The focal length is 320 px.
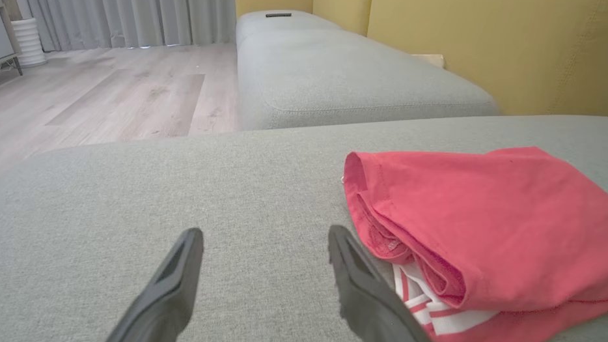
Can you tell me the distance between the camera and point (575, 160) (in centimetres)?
39.4

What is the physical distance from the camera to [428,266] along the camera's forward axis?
19.8cm

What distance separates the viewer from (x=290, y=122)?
2.209 ft

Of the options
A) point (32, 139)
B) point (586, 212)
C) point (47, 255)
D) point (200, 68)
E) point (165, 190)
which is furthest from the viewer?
point (200, 68)

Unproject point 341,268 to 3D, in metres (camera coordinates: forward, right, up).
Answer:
(0.089, 0.011, -0.027)

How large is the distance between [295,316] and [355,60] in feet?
2.750

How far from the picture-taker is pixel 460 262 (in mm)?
184

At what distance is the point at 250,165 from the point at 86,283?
198 mm

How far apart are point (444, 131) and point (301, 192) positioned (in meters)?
0.253

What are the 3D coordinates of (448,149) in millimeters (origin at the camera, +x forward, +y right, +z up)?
(398, 167, 24)

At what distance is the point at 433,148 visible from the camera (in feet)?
1.320

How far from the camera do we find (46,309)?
18.3 centimetres

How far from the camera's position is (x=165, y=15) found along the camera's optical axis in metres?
3.349

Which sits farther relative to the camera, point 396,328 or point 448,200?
point 448,200

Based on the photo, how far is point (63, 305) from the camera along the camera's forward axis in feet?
0.614

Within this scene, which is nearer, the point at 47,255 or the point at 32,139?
the point at 47,255

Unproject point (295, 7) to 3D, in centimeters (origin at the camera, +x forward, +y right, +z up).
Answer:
(272.9, -7.6, 131.6)

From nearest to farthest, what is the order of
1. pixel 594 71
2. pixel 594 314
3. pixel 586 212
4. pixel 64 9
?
pixel 594 314
pixel 586 212
pixel 594 71
pixel 64 9

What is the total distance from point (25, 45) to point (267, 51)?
8.841ft

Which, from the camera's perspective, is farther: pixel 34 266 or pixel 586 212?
pixel 586 212

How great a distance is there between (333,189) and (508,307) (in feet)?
0.551

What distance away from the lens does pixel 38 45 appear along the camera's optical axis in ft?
8.530

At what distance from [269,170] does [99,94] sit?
6.661 ft
